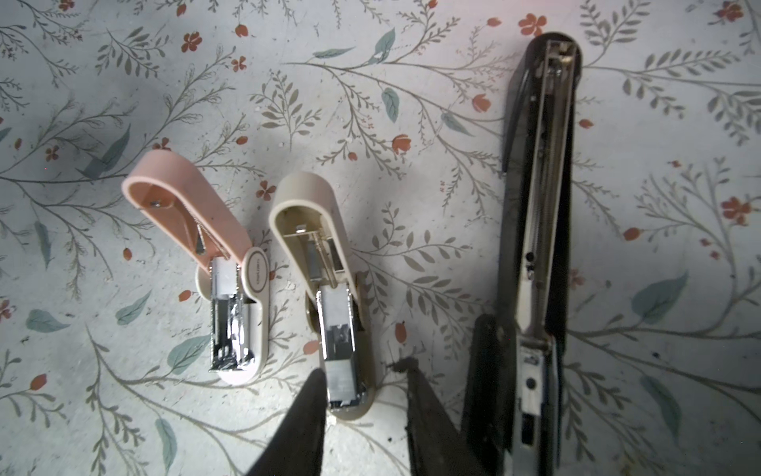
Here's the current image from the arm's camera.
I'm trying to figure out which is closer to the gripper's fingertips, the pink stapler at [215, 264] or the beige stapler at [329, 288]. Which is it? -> the beige stapler
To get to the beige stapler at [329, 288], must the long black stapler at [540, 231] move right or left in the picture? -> left
